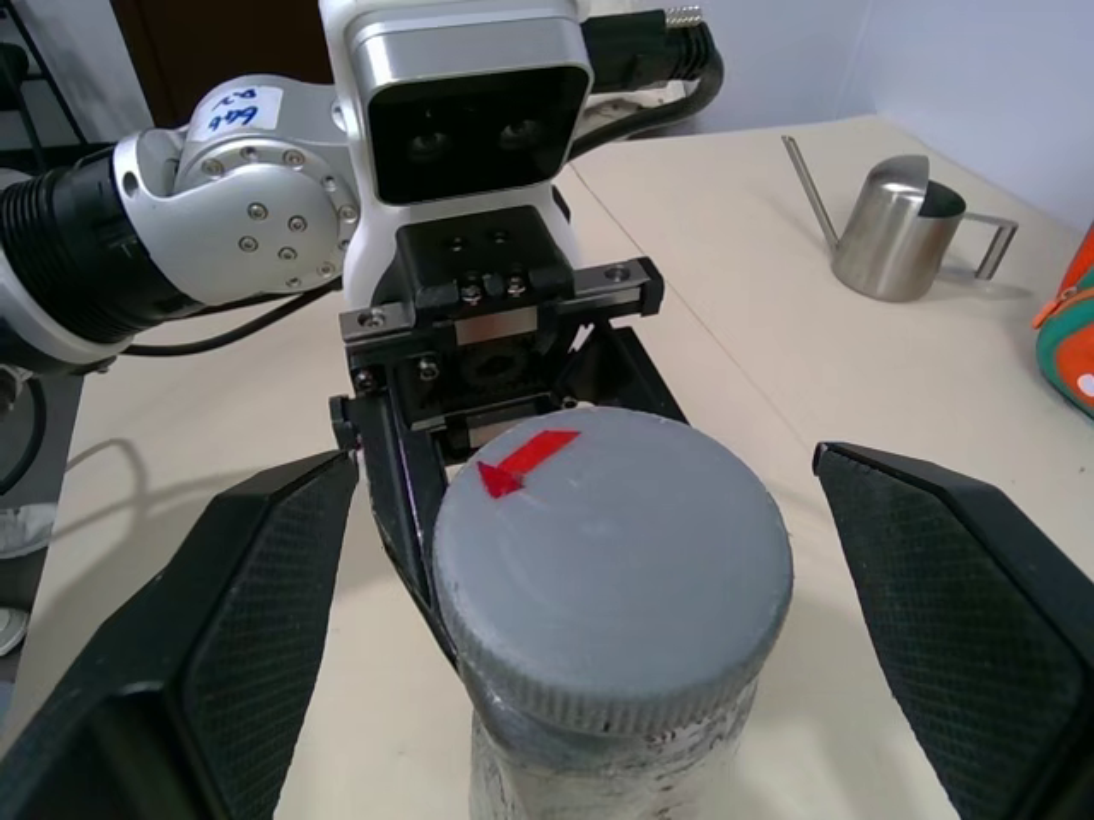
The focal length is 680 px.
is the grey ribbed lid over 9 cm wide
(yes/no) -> no
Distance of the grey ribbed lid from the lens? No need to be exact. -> 8 cm
